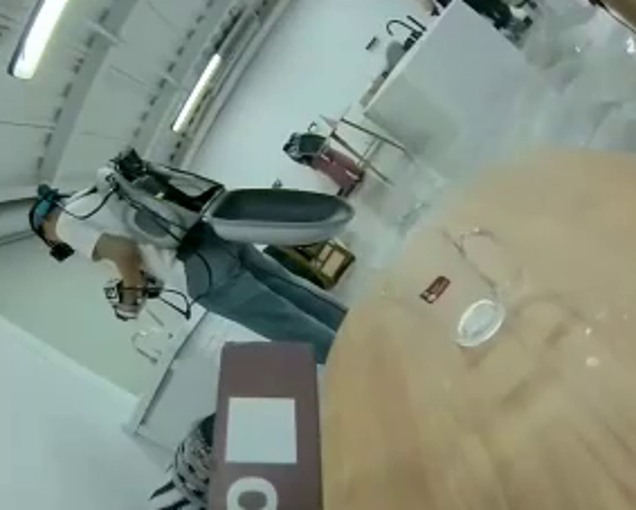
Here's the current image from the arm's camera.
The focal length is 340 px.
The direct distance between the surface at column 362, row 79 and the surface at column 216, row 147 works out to 2.26 metres.
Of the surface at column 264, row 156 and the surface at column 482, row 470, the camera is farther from the surface at column 264, row 156.
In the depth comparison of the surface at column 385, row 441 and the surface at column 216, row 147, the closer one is the surface at column 385, row 441.
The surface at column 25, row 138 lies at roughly 2.37 metres from the camera.
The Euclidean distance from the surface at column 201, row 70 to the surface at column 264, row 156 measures 1.43 metres.
